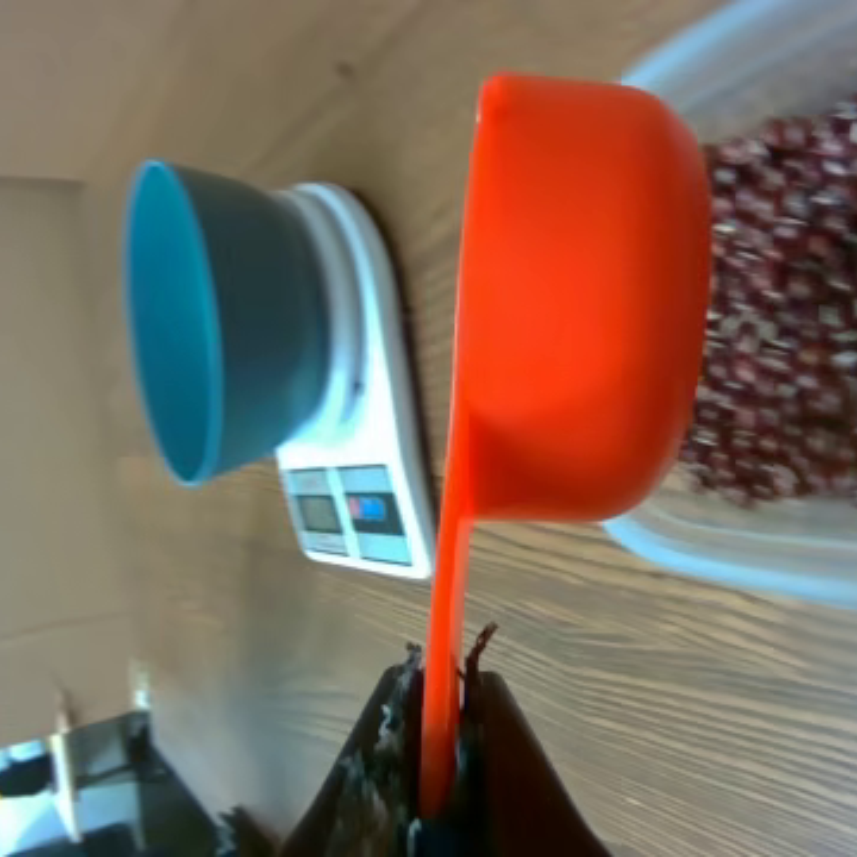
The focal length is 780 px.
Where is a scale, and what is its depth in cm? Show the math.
Position in the image: (351, 460)
Edges: (305, 183), (369, 571)
Size in pixels = √((369 − 305)² + (571 − 183)²) = 393 px
Actual size ≈ 21.5 cm
Distance from the camera = focal length × actual size ÷ size in pixels = 780 × 21.5 ÷ 393 = 42.7 cm
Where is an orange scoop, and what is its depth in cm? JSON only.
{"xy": [589, 246], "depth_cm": 9.2}
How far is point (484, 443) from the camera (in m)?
0.09
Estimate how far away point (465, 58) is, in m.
0.34
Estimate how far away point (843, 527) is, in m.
0.17
